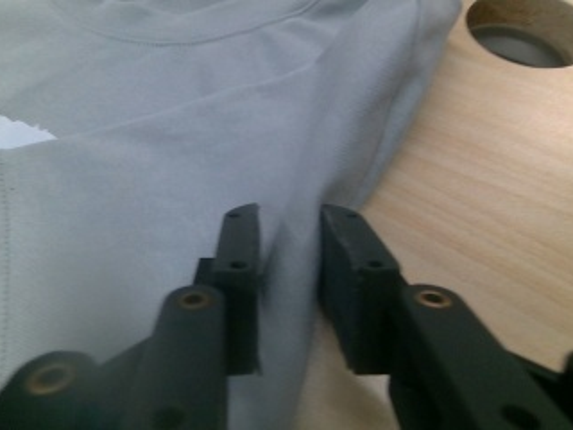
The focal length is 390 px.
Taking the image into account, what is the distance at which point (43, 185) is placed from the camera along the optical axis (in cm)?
12.5

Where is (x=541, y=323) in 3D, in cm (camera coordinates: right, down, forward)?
(6.7, 2.9, 10.8)

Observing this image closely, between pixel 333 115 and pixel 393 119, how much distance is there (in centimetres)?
2.6

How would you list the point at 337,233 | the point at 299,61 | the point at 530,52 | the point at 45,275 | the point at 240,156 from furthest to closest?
the point at 530,52, the point at 299,61, the point at 240,156, the point at 45,275, the point at 337,233

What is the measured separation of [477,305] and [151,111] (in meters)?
0.124

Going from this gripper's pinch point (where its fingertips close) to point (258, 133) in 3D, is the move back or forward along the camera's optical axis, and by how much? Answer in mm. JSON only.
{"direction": "forward", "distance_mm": 24}

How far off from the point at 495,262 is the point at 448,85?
71mm

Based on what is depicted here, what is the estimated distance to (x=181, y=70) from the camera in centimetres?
15.2

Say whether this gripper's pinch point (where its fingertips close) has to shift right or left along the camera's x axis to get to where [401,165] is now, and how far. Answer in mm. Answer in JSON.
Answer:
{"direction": "right", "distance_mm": 37}

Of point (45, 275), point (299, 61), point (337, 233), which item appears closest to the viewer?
point (337, 233)

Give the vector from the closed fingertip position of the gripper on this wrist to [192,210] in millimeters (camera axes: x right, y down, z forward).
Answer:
(-29, -8, 9)

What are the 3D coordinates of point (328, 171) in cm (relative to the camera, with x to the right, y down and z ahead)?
(1.0, -1.1, 9.8)

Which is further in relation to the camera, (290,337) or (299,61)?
(299,61)

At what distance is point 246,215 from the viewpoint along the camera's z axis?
9.1cm

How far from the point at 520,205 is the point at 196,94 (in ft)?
0.382

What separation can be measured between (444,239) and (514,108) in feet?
0.206

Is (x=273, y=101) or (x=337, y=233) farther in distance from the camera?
(x=273, y=101)

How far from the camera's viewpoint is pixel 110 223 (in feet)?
0.388

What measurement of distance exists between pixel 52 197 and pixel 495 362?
0.419ft

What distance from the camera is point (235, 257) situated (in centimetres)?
7.4

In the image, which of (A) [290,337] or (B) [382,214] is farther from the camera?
(B) [382,214]

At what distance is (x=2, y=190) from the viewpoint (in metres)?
0.123

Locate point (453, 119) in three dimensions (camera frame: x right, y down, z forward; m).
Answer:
(0.059, -0.034, 0.142)

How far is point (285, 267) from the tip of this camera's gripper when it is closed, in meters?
0.024

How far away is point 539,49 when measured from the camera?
0.608 feet

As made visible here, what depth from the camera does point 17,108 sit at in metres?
0.141

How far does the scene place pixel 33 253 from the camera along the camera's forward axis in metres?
0.113
